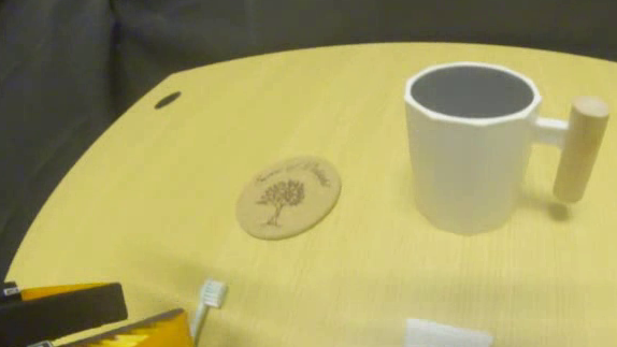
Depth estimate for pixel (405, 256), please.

The depth is 220mm.

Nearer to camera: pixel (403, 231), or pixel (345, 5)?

Pixel (403, 231) is nearer.

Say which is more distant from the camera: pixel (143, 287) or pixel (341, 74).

That would be pixel (341, 74).

